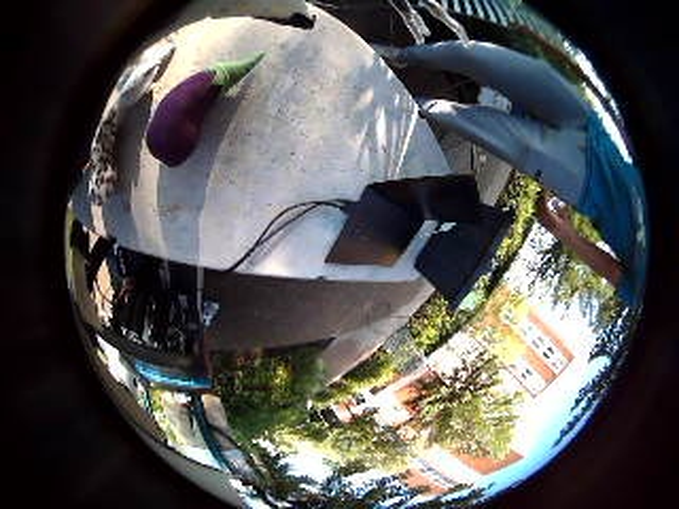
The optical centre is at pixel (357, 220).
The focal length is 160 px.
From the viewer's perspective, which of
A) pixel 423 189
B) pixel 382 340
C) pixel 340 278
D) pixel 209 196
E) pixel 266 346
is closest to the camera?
pixel 209 196

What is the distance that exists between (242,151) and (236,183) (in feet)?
0.19

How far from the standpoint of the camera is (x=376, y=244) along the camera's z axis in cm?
52.0

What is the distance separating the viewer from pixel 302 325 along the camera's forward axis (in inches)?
57.31

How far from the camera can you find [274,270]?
1.254 feet

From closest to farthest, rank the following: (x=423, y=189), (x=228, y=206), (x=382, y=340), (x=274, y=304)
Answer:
(x=228, y=206) < (x=423, y=189) < (x=274, y=304) < (x=382, y=340)

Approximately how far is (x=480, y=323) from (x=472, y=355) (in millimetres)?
1189

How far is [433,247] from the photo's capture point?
28.13 inches

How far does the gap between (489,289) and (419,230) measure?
5.85m

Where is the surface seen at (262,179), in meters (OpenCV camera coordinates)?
(-0.165, -0.100, 0.255)

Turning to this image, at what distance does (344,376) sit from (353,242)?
636.7 cm

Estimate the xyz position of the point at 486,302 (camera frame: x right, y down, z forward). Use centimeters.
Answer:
(445.3, 225.7, 407.7)

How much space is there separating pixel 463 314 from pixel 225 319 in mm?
4872

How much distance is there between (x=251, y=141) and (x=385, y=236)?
442 mm

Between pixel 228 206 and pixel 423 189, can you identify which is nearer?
pixel 228 206

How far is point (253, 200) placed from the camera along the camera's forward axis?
26.6 centimetres

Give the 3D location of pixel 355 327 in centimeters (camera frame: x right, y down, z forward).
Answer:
(2.3, 138.6, 219.0)

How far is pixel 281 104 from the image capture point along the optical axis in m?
0.20

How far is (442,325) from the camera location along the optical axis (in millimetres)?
3520

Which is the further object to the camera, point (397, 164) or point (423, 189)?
point (397, 164)

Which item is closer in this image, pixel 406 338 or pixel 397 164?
pixel 397 164

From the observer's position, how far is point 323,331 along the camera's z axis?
1.75 meters

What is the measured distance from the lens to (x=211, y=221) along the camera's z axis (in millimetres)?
237
